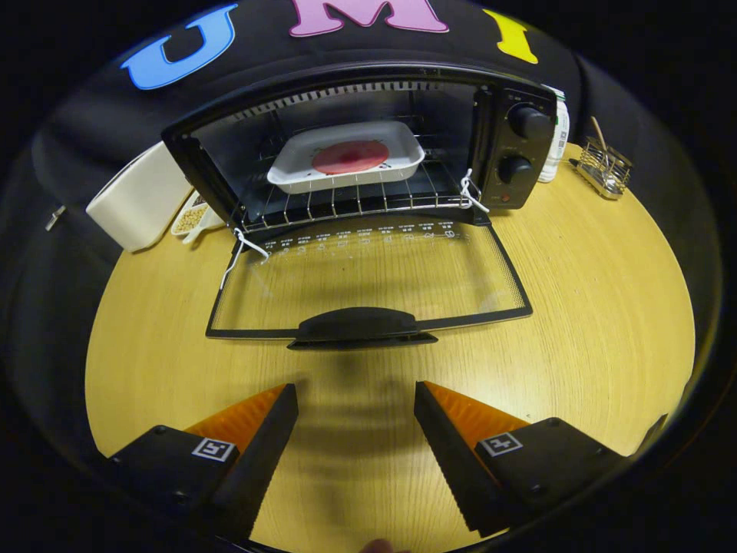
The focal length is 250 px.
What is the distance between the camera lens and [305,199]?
239 mm

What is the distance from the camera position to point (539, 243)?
0.788 feet

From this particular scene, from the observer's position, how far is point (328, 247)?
26.7 cm

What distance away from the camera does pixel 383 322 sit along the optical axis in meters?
0.17

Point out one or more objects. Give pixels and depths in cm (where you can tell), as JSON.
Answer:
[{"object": "toaster oven", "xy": [358, 145], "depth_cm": 22.8}, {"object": "white bottle", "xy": [556, 142]}]

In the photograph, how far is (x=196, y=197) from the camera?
35.9 centimetres

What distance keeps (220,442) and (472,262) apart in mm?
253

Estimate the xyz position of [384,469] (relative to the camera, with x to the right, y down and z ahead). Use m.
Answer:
(0.016, 0.177, 0.144)

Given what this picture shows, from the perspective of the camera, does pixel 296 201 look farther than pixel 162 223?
No

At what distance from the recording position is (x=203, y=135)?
0.16 m

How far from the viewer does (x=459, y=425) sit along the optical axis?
8.6cm

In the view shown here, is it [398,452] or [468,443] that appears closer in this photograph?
[468,443]

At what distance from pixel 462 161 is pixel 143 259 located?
53.8 centimetres

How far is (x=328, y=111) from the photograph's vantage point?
11.66 inches

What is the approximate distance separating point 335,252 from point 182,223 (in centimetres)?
29.6

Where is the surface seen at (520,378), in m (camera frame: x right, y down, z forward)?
(0.133, 0.098, 0.172)

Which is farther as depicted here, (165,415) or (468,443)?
(165,415)

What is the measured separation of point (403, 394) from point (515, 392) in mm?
99
